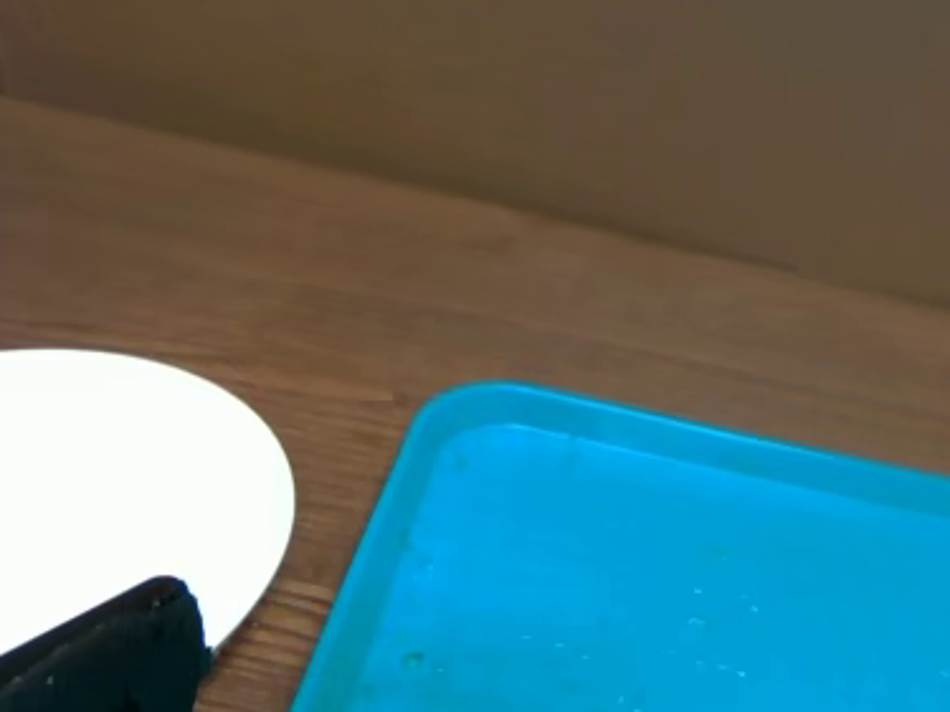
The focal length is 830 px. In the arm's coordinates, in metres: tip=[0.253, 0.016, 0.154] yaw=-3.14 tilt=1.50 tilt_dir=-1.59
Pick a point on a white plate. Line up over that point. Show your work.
White plate: pixel (13, 480)
Where the gripper would land: below the picture
Offset right in the picture ≈ -0.180 m
Offset up in the picture ≈ 0.162 m
Picture right, in the arm's axes = (cos(yaw), sin(yaw)) = (cos(-3.14), sin(-3.14)) = (-1.000, -0.002)
Picture up, in the arm's axes = (-sin(yaw), cos(yaw)) = (0.002, -1.000)
Move = offset right × picture right + offset up × picture up = -0.180 × (-1.000, -0.002) + 0.162 × (0.002, -1.000) = (0.180, -0.162) m
Target = tip + move = (0.253, 0.016) + (0.180, -0.162) = (0.433, -0.146) m
Distance to move = √(0.180² + (-0.162)²) = 0.242 m
Lined up before the move (within 0.02 m)? 0.242 ≥ 0.02, so no
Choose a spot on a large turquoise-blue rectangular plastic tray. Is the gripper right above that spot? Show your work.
Large turquoise-blue rectangular plastic tray: pixel (665, 599)
Where the gripper would land: below the picture
Offset right in the picture ≈ 0.065 m
Offset up in the picture ≈ 0.158 m
Picture right, in the arm's axes = (cos(yaw), sin(yaw)) = (cos(-3.14), sin(-3.14)) = (-1.000, -0.002)
Picture up, in the arm's axes = (-sin(yaw), cos(yaw)) = (0.002, -1.000)
Move = offset right × picture right + offset up × picture up = 0.065 × (-1.000, -0.002) + 0.158 × (0.002, -1.000) = (-0.065, -0.158) m
Target = tip + move = (0.253, 0.016) + (-0.065, -0.158) = (0.188, -0.142) m
Distance to move = √((-0.065)² + (-0.158)²) = 0.171 m
Lined up (within 0.02 m)? 0.171 ≥ 0.02, so no
